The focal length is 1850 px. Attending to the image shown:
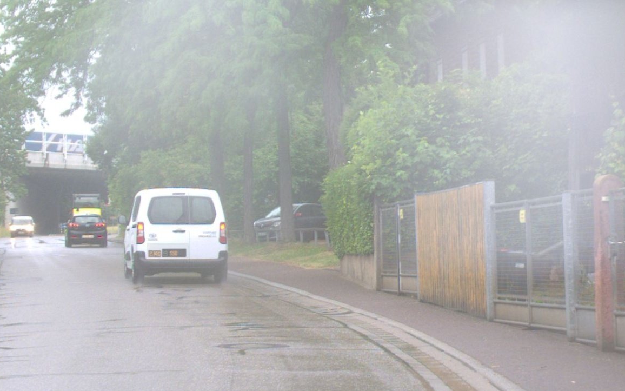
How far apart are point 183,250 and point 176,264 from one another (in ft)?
0.92

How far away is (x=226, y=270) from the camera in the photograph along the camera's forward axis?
114 ft

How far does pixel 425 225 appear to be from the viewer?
2775cm

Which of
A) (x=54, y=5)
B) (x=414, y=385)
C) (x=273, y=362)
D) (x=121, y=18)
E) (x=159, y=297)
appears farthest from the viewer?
(x=54, y=5)

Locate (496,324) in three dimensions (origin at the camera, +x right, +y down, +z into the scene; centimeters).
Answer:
(218, 152, 2192)

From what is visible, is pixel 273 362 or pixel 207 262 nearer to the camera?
pixel 273 362

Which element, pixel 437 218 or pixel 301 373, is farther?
pixel 437 218

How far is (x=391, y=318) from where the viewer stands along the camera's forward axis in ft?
77.8

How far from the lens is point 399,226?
30.1 m

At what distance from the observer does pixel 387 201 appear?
30.4 meters

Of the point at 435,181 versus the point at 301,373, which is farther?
the point at 435,181

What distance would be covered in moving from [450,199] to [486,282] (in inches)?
96.7

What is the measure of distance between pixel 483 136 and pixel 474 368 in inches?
567

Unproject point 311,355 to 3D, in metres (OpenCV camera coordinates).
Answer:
(-0.01, 1.48, 17.26)

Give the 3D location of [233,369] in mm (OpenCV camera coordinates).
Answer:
(-698, 1521, 16349)

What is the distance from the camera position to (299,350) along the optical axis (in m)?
18.3

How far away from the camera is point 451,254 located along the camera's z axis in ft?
83.4

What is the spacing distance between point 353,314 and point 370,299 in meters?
2.68

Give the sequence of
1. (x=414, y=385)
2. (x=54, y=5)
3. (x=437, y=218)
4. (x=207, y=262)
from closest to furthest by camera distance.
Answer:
(x=414, y=385), (x=437, y=218), (x=207, y=262), (x=54, y=5)

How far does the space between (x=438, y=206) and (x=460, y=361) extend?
9.35m

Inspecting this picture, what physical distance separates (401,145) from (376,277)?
9.18ft

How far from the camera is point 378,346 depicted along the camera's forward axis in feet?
61.9

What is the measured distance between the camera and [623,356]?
657 inches
